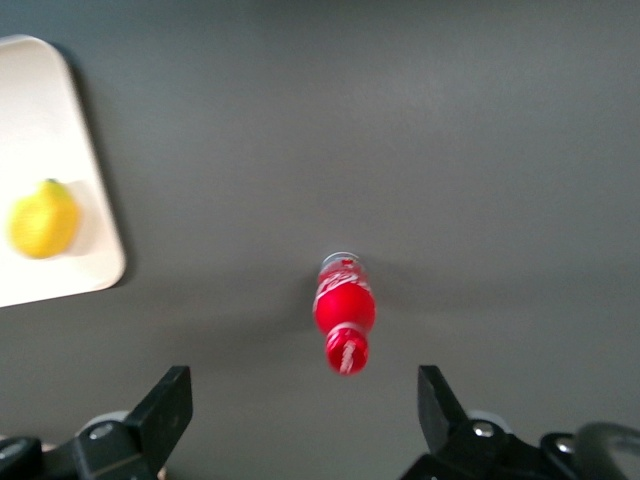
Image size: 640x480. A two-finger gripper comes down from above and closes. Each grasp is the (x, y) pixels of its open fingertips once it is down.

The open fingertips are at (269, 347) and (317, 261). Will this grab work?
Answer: No

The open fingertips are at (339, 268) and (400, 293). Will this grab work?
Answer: No

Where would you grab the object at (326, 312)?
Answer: [[308, 326], [383, 319]]

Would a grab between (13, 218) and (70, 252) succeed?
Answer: Yes

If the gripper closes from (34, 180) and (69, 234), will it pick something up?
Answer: No

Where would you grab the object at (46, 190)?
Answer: [[22, 191], [73, 252]]

